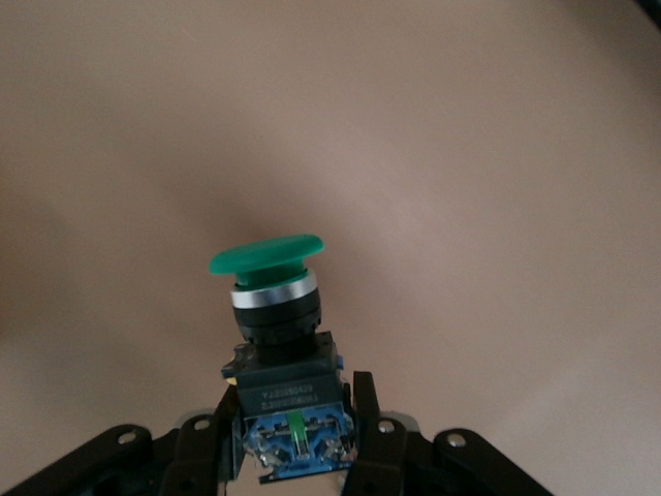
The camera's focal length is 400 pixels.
Q1. Say whether the button at pixel 273,310 is located less than 7 cm from the camera that shot this. Yes or no?
A1. no

Q2. Find the depth of pixel 24,219.
A2. roughly 34.5 cm

Q3. Distance of pixel 639,368 from the lens?
A3. roughly 36.6 cm

Q4. How far into the scene is pixel 480,355, counting from the camera?
A4. roughly 36.4 cm

Q5. For this image, determine the depth of pixel 170,339.
A5. roughly 36.0 cm

Q6. Give the depth of pixel 594,461 relative to the camera.
A6. roughly 37.8 cm

